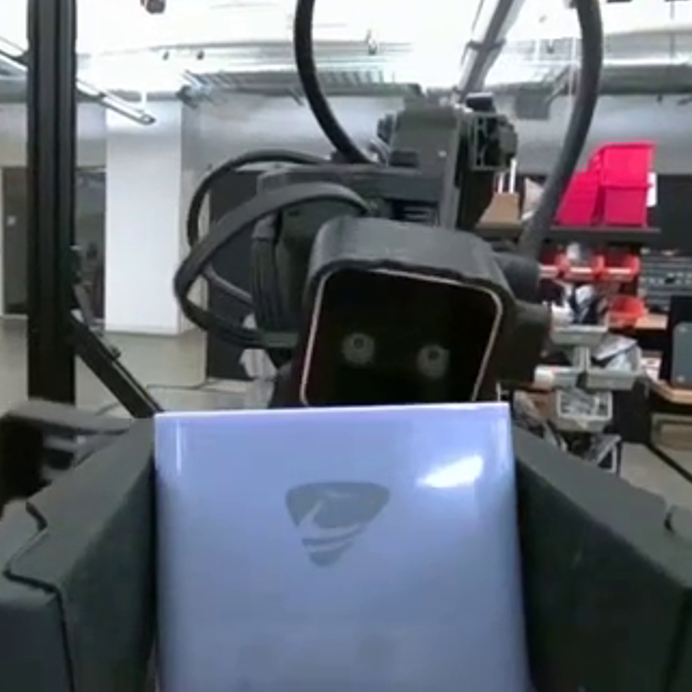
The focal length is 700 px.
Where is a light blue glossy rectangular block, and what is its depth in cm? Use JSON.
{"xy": [343, 591], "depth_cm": 7.9}
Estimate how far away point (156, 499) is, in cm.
8.7
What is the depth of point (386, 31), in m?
4.736
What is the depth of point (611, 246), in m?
2.053
